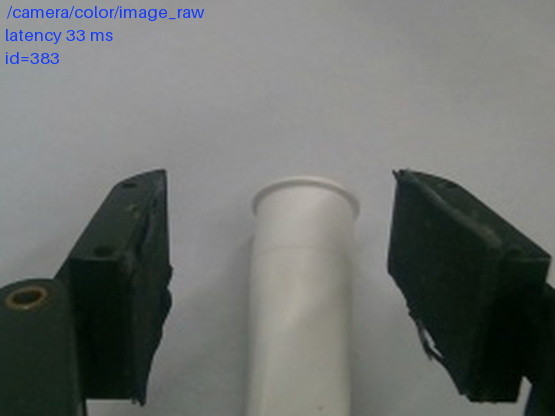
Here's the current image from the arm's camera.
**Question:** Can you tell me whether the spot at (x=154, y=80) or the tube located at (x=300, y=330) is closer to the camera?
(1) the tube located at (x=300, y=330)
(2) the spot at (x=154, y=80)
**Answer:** 1

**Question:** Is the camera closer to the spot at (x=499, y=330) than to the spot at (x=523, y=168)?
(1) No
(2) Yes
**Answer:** 2

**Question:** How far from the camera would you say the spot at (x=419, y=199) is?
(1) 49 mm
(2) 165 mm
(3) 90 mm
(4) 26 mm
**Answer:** 3

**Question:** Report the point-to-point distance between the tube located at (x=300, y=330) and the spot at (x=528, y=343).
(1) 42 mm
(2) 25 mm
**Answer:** 1

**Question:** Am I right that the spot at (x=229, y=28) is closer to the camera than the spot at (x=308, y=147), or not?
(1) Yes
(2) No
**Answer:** 2

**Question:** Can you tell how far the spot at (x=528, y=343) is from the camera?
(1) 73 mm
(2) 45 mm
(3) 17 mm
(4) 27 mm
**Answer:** 1

